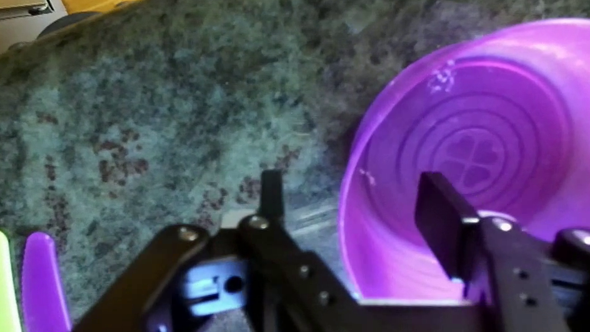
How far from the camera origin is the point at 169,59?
6.74 inches

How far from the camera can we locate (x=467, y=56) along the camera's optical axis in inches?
6.96

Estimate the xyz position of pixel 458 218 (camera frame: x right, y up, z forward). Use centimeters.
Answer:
(4.7, -1.5, 13.5)

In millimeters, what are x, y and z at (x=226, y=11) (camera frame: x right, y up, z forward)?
(-25, 57, 167)

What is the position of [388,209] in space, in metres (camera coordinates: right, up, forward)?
(0.040, -0.018, 0.201)

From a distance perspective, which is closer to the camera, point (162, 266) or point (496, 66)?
point (162, 266)

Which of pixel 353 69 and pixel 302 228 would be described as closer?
pixel 353 69

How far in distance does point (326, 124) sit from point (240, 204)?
0.164 feet

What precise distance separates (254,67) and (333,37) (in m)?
0.032

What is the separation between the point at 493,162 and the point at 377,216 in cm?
5.2

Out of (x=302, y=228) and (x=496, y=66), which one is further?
(x=302, y=228)

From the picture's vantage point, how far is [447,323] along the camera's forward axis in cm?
9.3

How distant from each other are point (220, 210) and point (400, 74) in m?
0.093

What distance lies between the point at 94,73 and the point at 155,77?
0.078ft

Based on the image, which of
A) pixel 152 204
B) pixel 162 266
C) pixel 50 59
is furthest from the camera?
pixel 152 204

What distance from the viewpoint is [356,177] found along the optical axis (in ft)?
0.627

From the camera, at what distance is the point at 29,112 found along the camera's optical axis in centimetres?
17.5

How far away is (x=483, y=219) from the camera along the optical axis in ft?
0.434

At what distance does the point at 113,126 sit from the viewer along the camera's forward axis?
0.589ft

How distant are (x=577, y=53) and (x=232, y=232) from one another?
0.135 metres

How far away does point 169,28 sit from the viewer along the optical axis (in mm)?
168

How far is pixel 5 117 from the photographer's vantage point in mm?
175

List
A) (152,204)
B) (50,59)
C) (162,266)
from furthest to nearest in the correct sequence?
(152,204) > (50,59) > (162,266)
